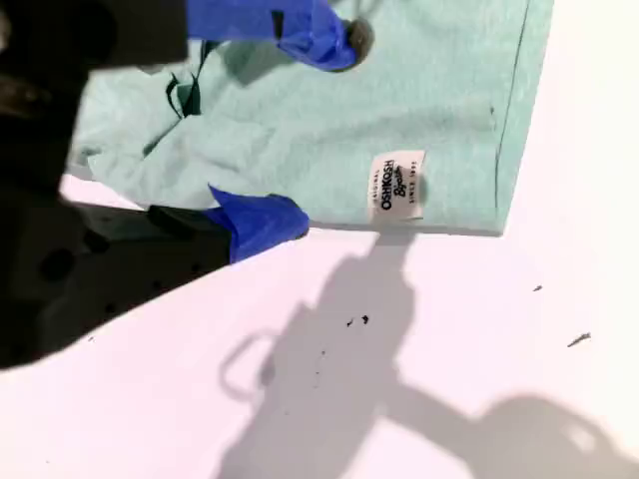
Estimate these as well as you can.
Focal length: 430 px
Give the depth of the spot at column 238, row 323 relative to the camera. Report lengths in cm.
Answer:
about 19.7 cm
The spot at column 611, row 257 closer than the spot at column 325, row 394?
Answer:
yes
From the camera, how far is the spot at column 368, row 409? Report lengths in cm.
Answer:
about 16.0 cm
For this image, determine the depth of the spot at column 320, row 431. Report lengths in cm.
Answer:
about 17.0 cm
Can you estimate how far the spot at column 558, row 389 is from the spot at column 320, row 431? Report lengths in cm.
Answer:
about 9.0 cm
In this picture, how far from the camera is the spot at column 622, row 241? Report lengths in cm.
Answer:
about 12.2 cm
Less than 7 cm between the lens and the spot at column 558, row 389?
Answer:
no
